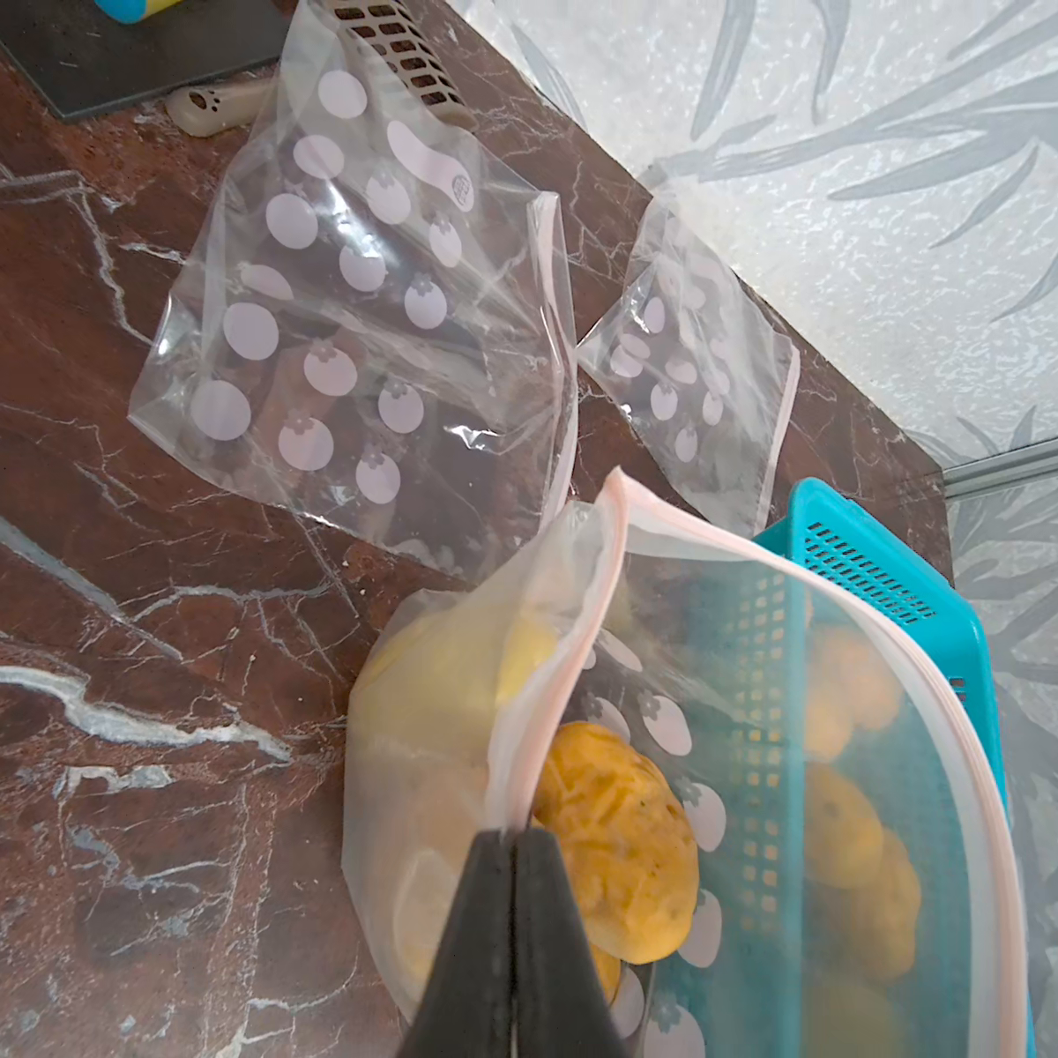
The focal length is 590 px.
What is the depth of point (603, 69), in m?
0.47
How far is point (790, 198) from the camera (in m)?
0.54
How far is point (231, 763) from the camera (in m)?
0.24
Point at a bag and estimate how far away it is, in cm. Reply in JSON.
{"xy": [356, 380], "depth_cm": 30.3}
